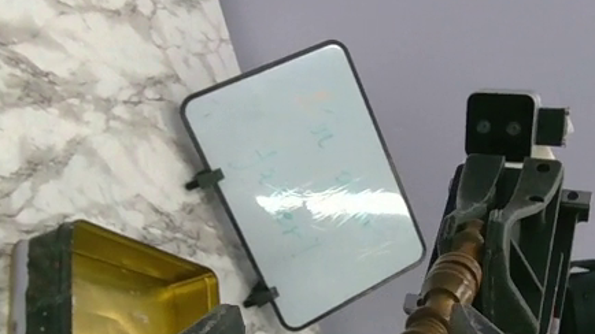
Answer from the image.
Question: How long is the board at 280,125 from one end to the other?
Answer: About 29.5 centimetres.

